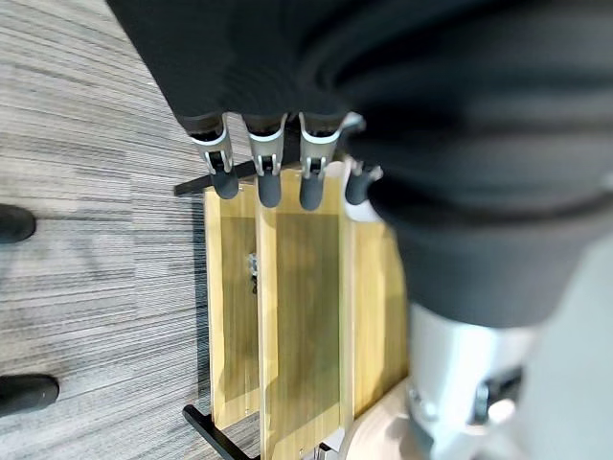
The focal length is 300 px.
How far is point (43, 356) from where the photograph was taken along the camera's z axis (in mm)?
534

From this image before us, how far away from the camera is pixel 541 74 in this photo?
0.141 ft

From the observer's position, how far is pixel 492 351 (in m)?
0.083

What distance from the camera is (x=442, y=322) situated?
82 millimetres

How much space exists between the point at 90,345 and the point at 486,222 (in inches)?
28.93

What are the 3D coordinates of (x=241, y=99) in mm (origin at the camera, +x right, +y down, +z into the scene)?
(-18, -38, 76)

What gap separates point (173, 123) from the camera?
2.234 feet

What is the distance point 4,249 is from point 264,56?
66.7cm

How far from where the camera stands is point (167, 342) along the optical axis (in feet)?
2.270

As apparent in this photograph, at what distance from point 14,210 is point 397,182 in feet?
2.163

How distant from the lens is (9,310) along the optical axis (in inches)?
19.60

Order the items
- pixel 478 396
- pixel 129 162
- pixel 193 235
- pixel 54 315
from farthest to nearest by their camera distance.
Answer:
pixel 193 235 > pixel 129 162 > pixel 54 315 > pixel 478 396

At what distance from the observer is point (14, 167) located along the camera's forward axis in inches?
19.51

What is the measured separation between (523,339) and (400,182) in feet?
0.174

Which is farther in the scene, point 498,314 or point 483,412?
point 483,412

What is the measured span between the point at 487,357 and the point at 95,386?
744mm

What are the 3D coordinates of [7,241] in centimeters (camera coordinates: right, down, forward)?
(-49.9, -1.3, 48.1)

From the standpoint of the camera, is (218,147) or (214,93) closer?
(214,93)

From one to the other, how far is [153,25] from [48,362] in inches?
27.90

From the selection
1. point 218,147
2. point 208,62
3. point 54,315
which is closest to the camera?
point 208,62

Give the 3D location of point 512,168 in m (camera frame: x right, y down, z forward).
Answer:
(0.033, -0.013, 0.050)

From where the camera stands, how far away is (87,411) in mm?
585

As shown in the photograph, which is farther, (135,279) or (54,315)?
(135,279)
